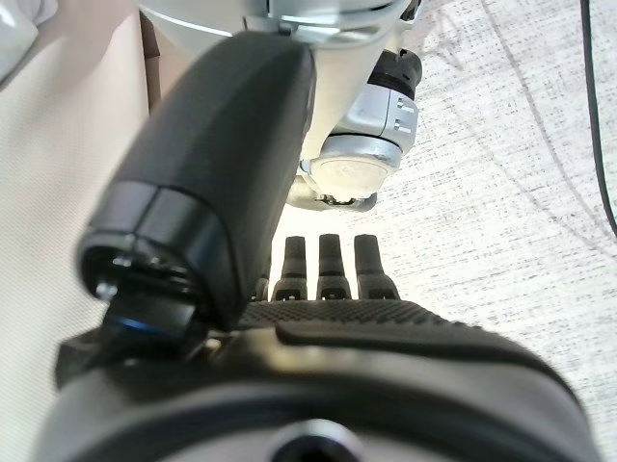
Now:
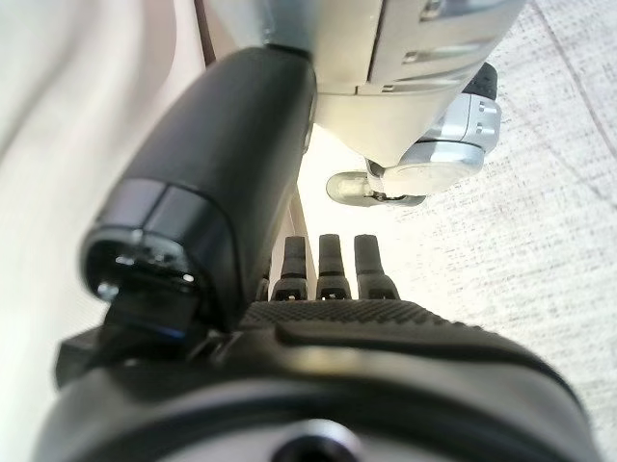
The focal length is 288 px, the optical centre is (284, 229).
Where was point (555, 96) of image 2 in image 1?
[499, 111]
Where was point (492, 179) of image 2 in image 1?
[437, 188]
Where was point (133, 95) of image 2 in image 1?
[56, 79]
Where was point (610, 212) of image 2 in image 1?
[547, 223]
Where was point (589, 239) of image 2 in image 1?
[527, 249]
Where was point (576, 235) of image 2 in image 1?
[515, 244]
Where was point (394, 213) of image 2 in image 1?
[345, 218]
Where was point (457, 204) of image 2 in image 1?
[404, 211]
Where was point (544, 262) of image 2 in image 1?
[484, 270]
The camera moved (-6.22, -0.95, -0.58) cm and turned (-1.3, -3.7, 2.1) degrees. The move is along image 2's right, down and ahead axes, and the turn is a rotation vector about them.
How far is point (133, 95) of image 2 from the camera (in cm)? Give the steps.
In image 1: (56, 79)
Lens distortion: small
Corrected for the turn = (56, 79) rotated by (1.3, 3.7, -2.1) degrees = (77, 86)
Shift in x = 77 - 133 = -56 px
Pixels from centre = 77 - 284 = -207 px
Depth = (focal length * move right - pixels from centre * move ahead) / shift = (288 * (-6.22) - (-207) * (-0.58)) / (-56) = (-1791.36 - 120.06) / (-56) = -1911.42 / (-56) = 34.1 cm
